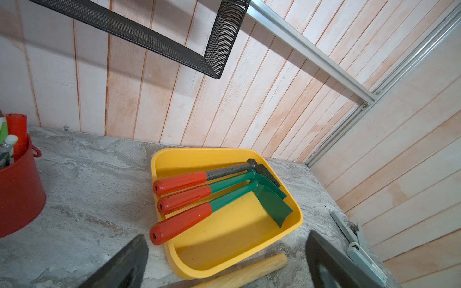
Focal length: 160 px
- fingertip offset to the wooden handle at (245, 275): right: 4 cm; down: 25 cm; forward: 11 cm
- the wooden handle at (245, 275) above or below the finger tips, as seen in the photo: below
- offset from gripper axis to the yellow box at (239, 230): right: 3 cm; down: 24 cm
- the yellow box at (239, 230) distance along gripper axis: 19 cm
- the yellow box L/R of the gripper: right
